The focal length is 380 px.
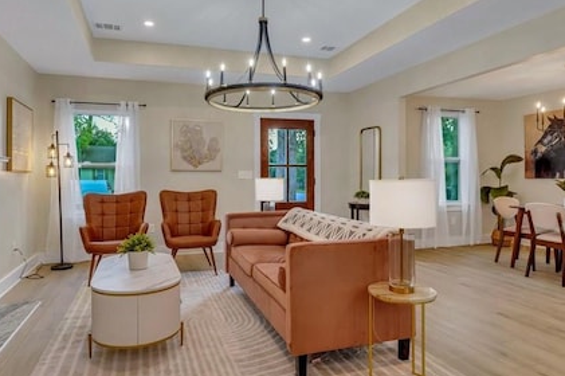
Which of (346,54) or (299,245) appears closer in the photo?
(299,245)

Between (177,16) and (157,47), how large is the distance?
92 cm

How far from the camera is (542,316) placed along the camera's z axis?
129 inches

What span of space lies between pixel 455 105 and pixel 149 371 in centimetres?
602

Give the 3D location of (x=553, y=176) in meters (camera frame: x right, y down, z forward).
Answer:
(4.12, -0.19, 6.00)

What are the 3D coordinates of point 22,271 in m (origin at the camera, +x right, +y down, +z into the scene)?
(-2.98, 0.95, 4.22)

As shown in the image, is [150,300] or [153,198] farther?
[153,198]

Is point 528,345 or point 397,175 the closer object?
point 528,345

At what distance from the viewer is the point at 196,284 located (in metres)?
4.07

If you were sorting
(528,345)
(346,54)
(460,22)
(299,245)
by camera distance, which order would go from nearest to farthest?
(299,245)
(528,345)
(460,22)
(346,54)

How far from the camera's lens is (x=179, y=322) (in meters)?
2.57

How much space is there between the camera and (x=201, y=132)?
5570 millimetres

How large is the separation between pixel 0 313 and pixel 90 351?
4.30 feet

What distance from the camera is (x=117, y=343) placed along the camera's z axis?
2.29 metres

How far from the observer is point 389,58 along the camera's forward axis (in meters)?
4.49

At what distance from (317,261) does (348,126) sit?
4632mm

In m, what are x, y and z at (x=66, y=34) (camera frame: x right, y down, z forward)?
(-2.10, -1.49, 3.53)

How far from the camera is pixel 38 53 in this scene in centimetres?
405

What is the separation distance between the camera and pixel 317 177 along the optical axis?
6311mm

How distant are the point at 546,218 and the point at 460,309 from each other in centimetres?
193

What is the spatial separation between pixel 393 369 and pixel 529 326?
140 centimetres

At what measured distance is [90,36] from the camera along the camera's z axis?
411cm

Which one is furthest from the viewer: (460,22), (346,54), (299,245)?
(346,54)
